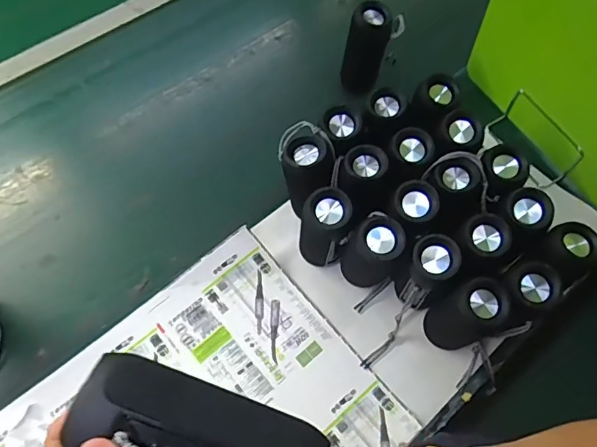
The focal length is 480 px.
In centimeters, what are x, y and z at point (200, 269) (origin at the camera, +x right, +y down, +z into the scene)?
(-13.9, 6.6, 69.0)

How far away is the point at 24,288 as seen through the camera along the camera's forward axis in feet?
2.37

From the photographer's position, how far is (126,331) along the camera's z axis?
0.67 meters

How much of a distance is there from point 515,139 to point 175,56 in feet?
2.18

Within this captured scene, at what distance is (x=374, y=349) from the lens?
2.164ft

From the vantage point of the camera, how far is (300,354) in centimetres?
65.3

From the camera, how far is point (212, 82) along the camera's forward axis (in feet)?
2.95

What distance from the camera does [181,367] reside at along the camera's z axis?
65.0 centimetres

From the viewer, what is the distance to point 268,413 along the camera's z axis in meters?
0.31

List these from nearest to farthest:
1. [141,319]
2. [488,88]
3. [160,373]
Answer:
1. [160,373]
2. [141,319]
3. [488,88]

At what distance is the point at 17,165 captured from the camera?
2.692 feet

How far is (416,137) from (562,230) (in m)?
0.21

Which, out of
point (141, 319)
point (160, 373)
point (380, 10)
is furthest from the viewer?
point (380, 10)

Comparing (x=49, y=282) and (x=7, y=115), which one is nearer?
(x=49, y=282)

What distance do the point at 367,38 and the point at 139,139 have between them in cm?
41.3

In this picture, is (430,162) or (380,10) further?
(380,10)

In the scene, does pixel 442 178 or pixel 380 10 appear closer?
pixel 442 178

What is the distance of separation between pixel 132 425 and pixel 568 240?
51.3cm

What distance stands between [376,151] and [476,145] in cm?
14.6

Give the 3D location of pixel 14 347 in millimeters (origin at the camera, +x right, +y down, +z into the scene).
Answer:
(-391, 172, 682)

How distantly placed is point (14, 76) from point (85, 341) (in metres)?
0.55

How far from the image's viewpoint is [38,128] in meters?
0.86

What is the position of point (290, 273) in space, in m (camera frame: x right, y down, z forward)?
(-0.011, 0.074, 0.708)
